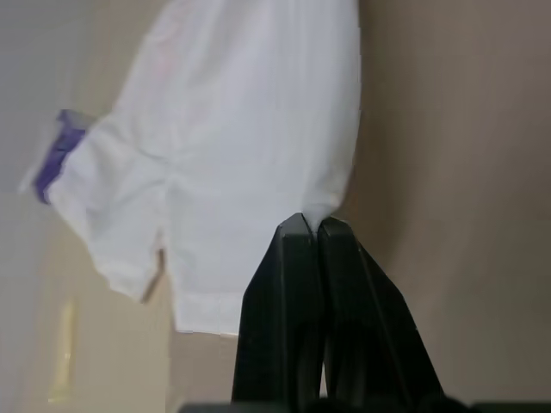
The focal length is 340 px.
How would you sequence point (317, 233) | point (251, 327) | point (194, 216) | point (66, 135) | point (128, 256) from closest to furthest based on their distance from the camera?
point (251, 327), point (317, 233), point (194, 216), point (128, 256), point (66, 135)

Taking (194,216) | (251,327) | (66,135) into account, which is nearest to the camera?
(251,327)

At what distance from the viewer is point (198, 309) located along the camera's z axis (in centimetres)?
22.5

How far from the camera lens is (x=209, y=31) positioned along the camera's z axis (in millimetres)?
270

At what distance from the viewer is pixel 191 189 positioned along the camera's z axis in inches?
10.05

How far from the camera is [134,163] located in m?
0.332

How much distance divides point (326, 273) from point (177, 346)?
0.217 m

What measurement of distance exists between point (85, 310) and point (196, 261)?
22.9 centimetres

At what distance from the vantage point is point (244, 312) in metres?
0.063

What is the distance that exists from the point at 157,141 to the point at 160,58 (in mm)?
97

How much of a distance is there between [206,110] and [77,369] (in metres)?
0.314

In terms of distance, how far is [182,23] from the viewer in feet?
1.045

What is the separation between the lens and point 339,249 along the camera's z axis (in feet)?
0.235

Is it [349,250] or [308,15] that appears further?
[308,15]

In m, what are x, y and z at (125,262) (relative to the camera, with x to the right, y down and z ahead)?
(-0.136, 0.051, 0.310)

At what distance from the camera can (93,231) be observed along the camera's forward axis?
1.160 ft

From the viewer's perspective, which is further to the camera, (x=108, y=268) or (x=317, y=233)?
(x=108, y=268)

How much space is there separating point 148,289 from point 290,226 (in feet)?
0.816

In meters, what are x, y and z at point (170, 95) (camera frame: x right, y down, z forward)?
(-0.095, -0.103, 0.308)

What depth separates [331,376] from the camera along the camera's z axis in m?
0.065

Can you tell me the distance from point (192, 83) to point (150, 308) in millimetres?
193

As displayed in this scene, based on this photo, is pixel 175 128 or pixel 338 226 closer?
pixel 338 226

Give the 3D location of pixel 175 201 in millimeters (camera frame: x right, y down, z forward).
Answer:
(-77, -5, 266)
